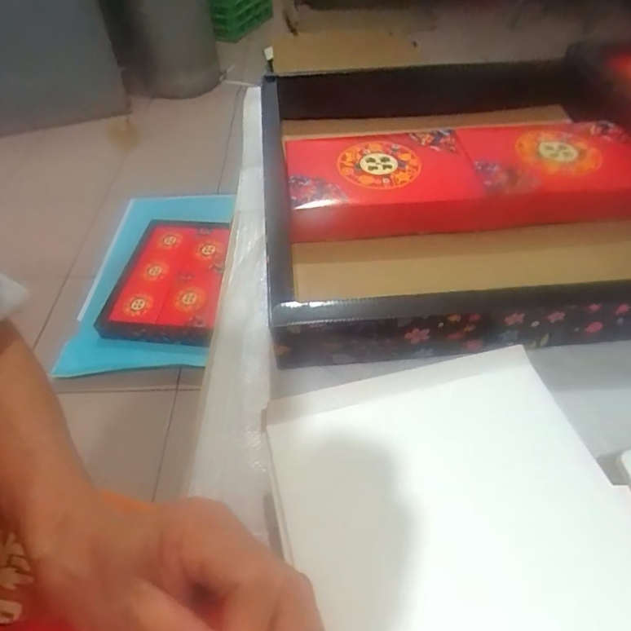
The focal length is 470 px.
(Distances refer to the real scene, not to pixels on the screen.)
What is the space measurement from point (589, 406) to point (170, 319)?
3.509 feet

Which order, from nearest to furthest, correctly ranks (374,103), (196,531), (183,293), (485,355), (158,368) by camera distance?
(196,531) < (485,355) < (374,103) < (158,368) < (183,293)

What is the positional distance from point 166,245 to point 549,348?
1.29 m

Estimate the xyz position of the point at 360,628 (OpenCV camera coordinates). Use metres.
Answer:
(0.024, 0.163, 0.244)

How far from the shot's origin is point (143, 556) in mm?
177

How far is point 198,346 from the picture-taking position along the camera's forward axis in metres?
1.20

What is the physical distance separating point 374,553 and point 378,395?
0.10 meters

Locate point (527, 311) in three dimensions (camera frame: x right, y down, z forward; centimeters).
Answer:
(15.7, -0.3, 34.9)

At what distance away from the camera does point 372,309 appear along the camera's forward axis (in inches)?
13.75

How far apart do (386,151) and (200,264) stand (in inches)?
38.79

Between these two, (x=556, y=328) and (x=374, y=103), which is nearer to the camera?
(x=556, y=328)

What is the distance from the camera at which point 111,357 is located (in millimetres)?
1213

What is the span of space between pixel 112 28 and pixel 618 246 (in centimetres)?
244.7

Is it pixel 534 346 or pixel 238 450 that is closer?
pixel 238 450

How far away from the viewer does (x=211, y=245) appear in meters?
1.42

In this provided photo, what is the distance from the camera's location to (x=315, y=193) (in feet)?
1.53

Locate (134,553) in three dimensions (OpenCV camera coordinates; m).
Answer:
(-0.069, 0.091, 0.178)

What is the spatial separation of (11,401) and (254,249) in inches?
10.83

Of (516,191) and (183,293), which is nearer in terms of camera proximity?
(516,191)

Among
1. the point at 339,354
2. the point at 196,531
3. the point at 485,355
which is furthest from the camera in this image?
the point at 339,354

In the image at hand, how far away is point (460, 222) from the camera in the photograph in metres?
0.48

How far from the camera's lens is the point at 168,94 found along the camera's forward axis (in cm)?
235.5

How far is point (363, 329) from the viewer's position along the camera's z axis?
1.151 ft
